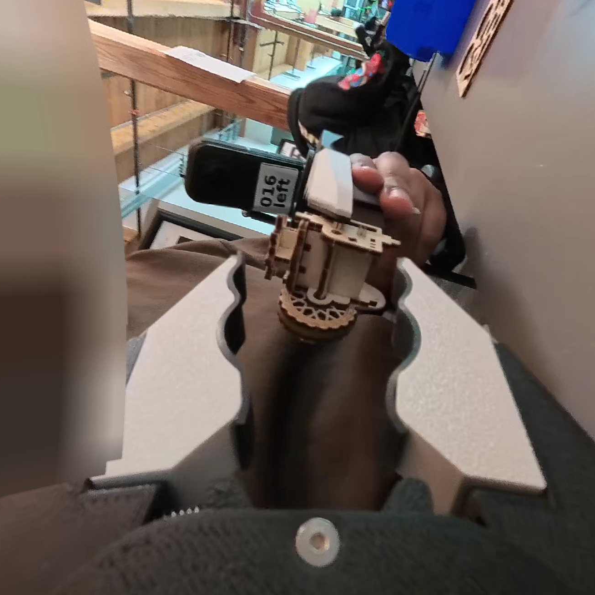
The point at 402,203: more than 11 centimetres from the lens or not? Return a boolean.
True

The point at 304,349 — depth? A rough figure will do. Spell it out.
Twenty-eight centimetres.

Report the depth value at the point at 144,180. A rough figure will do. Spell it out.
Four hundred forty-nine centimetres.

Along the viewing direction, how far away is the point at 387,95? A rough figure will do. Spell it out.
One hundred eighteen centimetres.

How far does the point at 160,9 lie from the point of view of this shot? A rough figure will do. Spell it out.
Three hundred sixty-nine centimetres.

In this image, is the point at 162,391 over 10 centimetres away from the camera? Return a boolean.
False

Say whether the point at 472,486 is located less than 11 centimetres from the camera that shot this. Return a boolean.
True

Distance of the point at 387,95 relative to the point at 402,203? A rough figure will do. Spell it out.
One hundred twenty centimetres.

